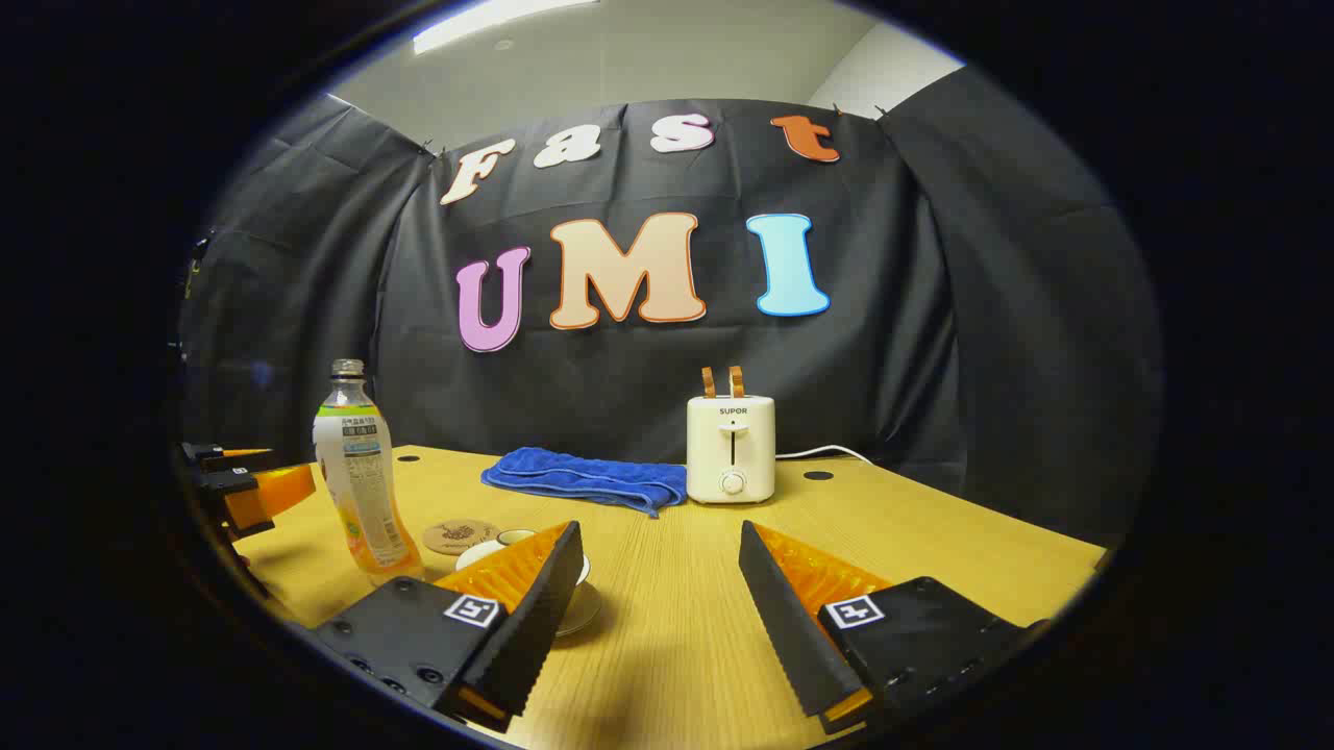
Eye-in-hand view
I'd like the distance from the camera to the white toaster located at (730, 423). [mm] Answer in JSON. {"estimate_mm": 424}
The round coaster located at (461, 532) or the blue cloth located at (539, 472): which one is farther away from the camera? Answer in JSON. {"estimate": "blue cloth"}
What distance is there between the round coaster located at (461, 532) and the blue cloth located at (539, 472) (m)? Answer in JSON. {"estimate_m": 0.220}
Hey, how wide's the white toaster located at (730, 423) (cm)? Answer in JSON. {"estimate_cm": 11.8}
